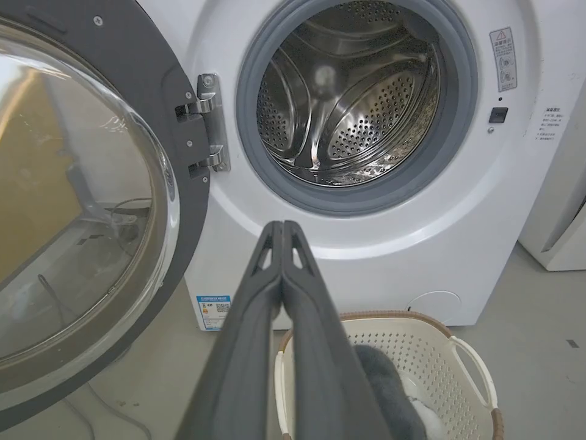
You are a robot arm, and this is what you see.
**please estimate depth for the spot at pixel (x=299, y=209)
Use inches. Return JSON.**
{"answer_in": 20.0}

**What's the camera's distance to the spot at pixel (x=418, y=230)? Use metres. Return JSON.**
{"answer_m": 0.525}

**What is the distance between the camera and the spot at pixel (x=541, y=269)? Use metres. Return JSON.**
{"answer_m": 0.824}

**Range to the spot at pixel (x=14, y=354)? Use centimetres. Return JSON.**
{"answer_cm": 27.7}

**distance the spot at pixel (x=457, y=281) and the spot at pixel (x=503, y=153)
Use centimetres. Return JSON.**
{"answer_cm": 25.4}

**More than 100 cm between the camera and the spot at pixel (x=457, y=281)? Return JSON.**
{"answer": false}

